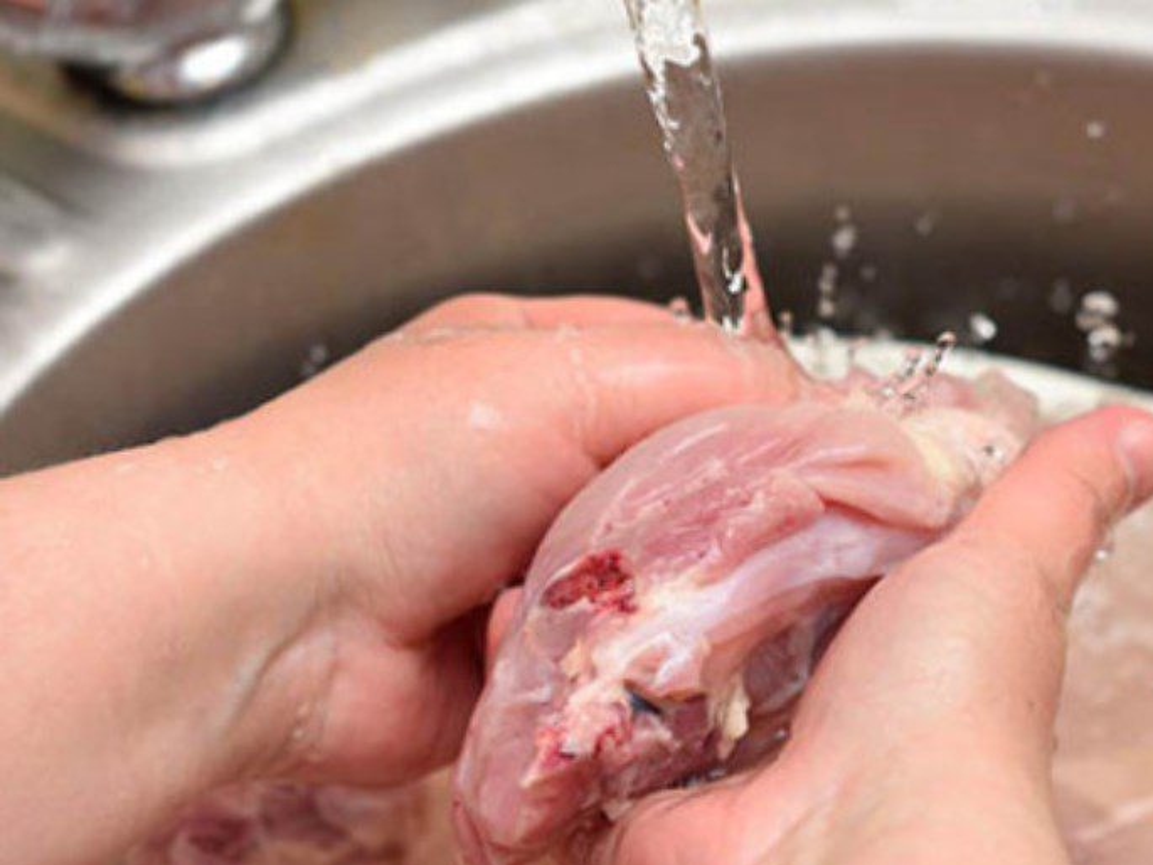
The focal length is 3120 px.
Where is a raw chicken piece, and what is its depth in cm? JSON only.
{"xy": [709, 596], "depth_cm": 55.4}
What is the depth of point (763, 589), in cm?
55.8
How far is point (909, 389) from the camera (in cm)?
60.7
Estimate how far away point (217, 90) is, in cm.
78.4
